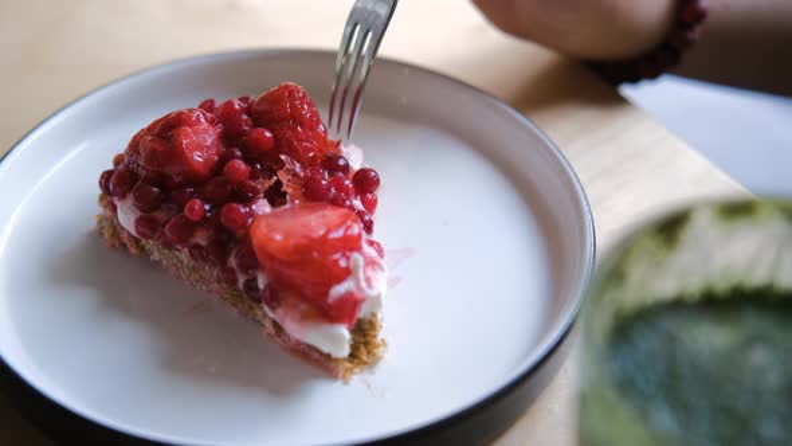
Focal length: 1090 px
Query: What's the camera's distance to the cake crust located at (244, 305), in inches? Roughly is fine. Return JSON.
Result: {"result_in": 13}
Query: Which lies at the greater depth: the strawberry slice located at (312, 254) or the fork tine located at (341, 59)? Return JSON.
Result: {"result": "fork tine"}
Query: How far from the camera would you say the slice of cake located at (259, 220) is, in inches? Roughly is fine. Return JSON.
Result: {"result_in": 13}
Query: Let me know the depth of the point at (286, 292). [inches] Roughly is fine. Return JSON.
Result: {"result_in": 12}
